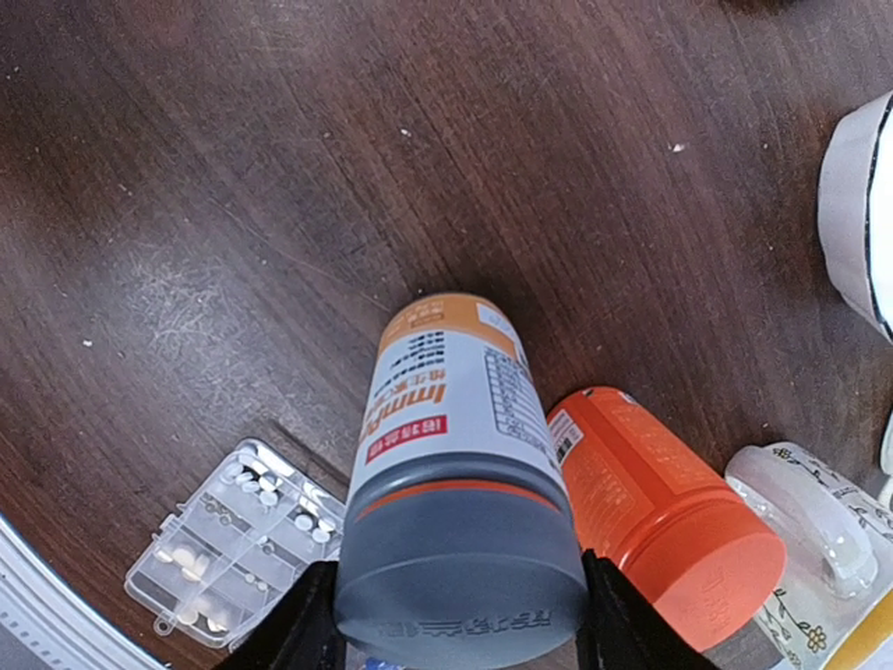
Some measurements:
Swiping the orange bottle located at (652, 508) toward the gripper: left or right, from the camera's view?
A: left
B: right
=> A
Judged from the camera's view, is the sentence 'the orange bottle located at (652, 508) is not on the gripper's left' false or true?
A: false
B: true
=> B
